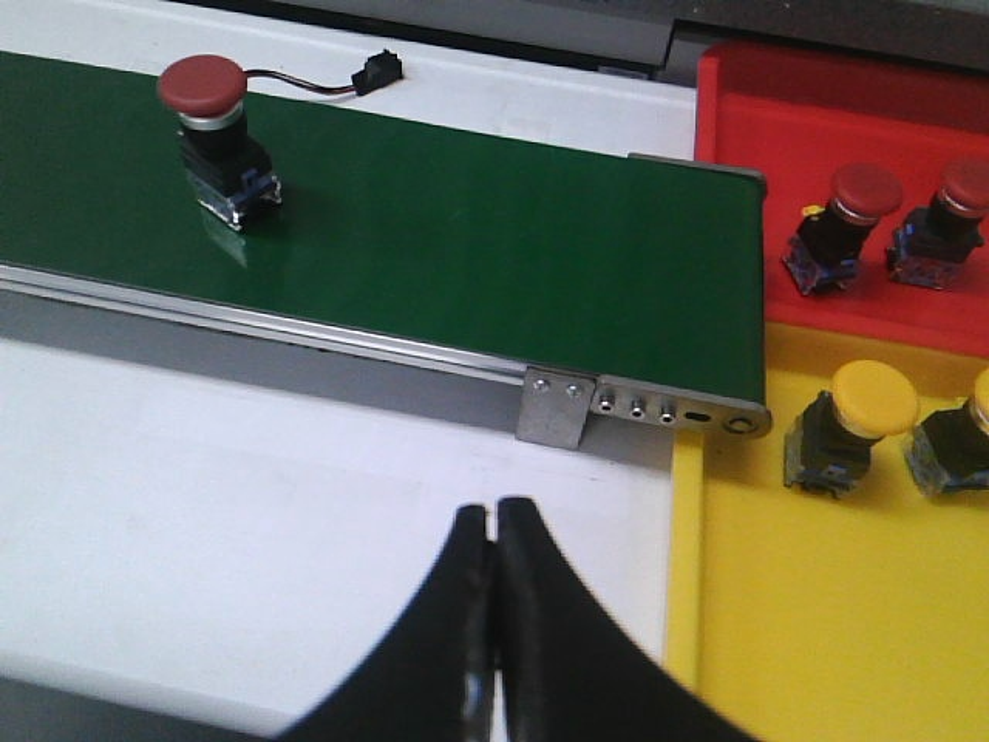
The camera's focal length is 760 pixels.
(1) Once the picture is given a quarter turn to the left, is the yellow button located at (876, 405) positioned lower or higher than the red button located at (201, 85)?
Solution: higher
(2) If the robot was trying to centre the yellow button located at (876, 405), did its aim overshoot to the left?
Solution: yes
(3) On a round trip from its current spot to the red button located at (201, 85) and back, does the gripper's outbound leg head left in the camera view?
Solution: yes
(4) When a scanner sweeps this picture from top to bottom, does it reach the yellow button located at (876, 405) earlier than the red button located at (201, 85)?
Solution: no
